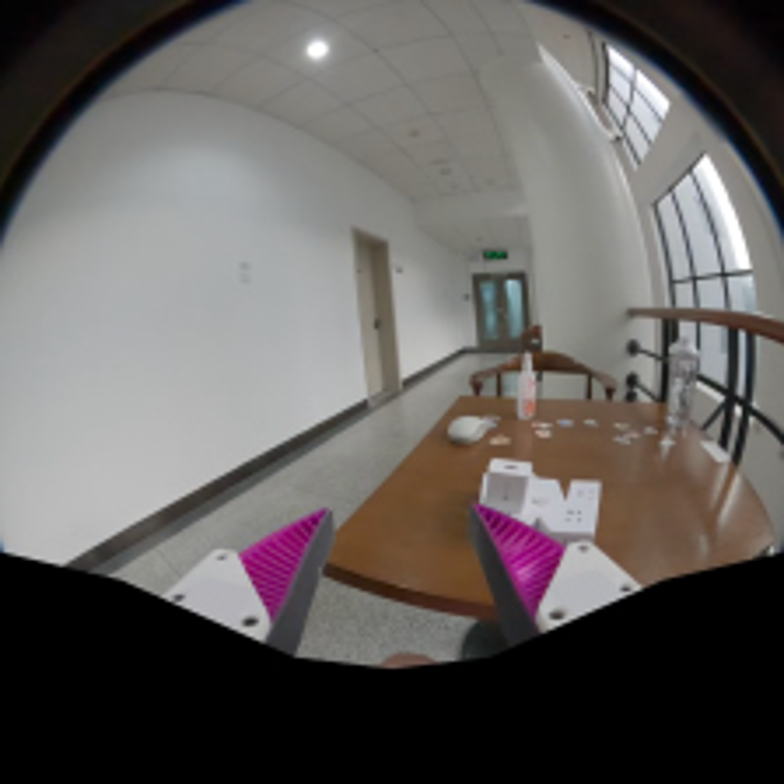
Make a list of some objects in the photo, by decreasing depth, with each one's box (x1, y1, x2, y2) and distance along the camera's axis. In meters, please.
- glass double door: [472, 273, 528, 354], 6.907 m
- brown door: [354, 231, 402, 406], 4.032 m
- wooden chair: [469, 350, 616, 399], 1.259 m
- clear plastic bottle: [518, 354, 536, 420], 0.645 m
- white computer mouse: [448, 416, 486, 444], 0.576 m
- white power socket: [539, 480, 602, 542], 0.266 m

